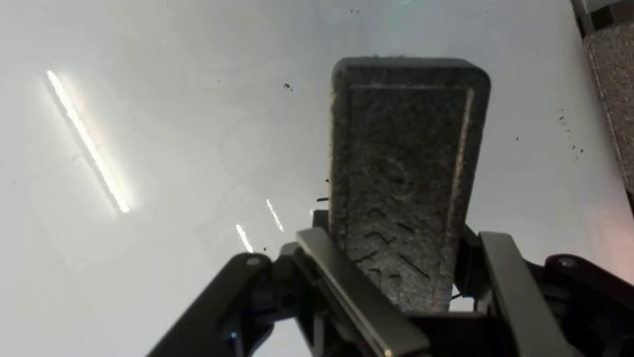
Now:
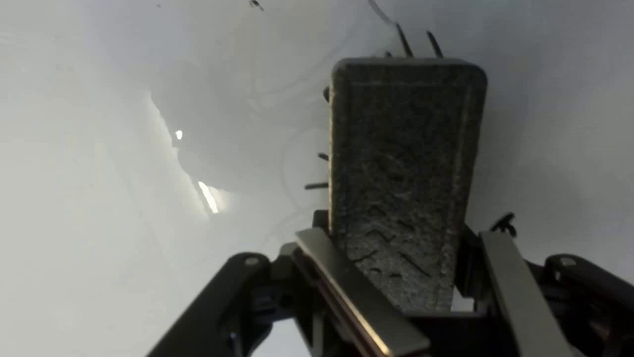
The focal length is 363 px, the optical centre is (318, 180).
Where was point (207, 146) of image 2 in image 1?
[250, 169]
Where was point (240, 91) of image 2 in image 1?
[274, 135]
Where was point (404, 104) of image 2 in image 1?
moved
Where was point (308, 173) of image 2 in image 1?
[317, 185]
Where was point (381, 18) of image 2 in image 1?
hidden
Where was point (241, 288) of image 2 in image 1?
on the gripper
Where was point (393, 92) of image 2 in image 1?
moved
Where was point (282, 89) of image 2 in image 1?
[302, 134]
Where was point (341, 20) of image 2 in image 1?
hidden
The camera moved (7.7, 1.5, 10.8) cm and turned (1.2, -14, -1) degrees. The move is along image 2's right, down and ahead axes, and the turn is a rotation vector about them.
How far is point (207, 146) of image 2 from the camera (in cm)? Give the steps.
Same point in image 1: (250, 169)
Lens distortion: small
Corrected for the turn = (250, 169) rotated by (-1.2, 14, 1) degrees = (340, 176)
Disparity in x = 340 - 207 = 133 px
Pixels from centre = 340 - 318 = 22 px
Depth = (focal length × move right - pixels from centre × move ahead) / disparity = (363 × 7.7 - 22 × 10.8) / 133 = (2795.1 - 237.6) / 133 = 2557.5 / 133 = 19.2 cm
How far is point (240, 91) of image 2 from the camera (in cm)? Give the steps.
Same point in image 1: (274, 135)
Lens distortion: small
Corrected for the turn = (274, 135) rotated by (-1.2, 14, 1) degrees = (364, 143)
Disparity in x = 364 - 240 = 124 px
Pixels from centre = 364 - 318 = 46 px
Depth = (focal length × move right - pixels from centre × move ahead) / disparity = (363 × 7.7 - 46 × 10.8) / 124 = (2795.1 - 496.8) / 124 = 2298.3 / 124 = 18.5 cm
